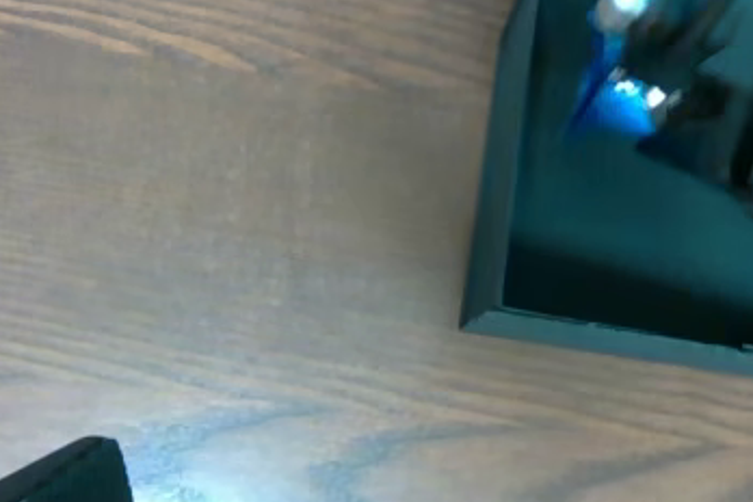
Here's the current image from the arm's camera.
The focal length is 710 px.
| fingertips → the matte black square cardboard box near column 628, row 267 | 32.2 cm |
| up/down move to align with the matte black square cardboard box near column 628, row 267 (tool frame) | 12.5 cm down |
